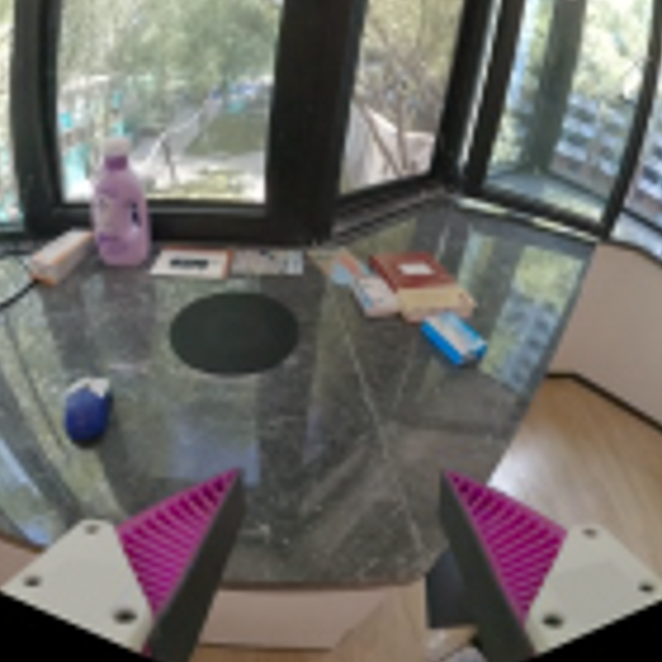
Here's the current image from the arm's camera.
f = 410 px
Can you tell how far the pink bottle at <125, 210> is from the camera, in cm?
72.8
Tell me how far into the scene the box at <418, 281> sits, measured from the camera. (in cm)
82.7
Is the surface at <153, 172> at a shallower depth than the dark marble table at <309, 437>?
No.
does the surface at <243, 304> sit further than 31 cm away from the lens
Yes.
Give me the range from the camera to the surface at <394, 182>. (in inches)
47.3
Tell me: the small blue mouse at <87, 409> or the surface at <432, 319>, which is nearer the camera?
small blue mouse at <87, 409>
